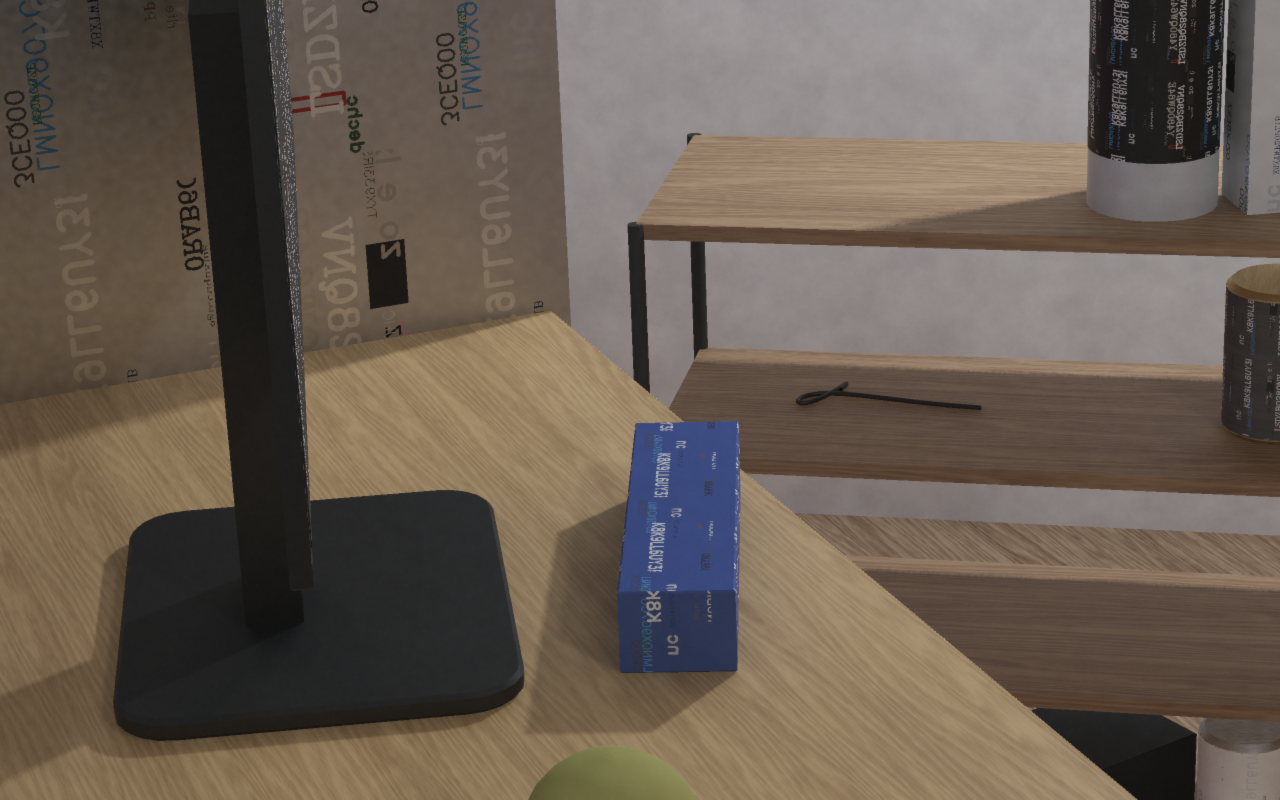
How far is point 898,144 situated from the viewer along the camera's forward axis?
214.1 cm

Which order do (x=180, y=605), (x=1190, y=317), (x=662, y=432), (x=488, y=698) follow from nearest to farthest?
(x=488, y=698) < (x=180, y=605) < (x=662, y=432) < (x=1190, y=317)

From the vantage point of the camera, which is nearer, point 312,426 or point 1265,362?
point 312,426

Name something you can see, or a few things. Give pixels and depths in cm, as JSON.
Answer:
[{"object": "box", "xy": [681, 550], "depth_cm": 125.4}]

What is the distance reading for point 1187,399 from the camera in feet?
6.911

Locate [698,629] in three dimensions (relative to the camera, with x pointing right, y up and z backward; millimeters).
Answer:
(24, -96, -1221)

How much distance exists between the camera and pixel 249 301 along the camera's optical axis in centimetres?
121.1

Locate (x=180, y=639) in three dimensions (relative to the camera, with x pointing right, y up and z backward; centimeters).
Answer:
(-19.7, -10.3, -125.4)

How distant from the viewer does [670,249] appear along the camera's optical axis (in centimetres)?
356.7

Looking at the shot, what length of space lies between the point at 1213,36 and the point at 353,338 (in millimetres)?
645

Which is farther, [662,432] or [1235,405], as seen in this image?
[1235,405]

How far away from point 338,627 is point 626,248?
233.8 centimetres

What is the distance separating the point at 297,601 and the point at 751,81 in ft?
7.457

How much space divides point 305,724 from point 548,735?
100 millimetres

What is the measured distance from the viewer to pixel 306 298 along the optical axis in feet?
5.257

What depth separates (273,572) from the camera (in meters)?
1.255

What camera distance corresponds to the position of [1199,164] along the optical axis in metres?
1.943

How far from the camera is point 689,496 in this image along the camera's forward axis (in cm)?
130.9
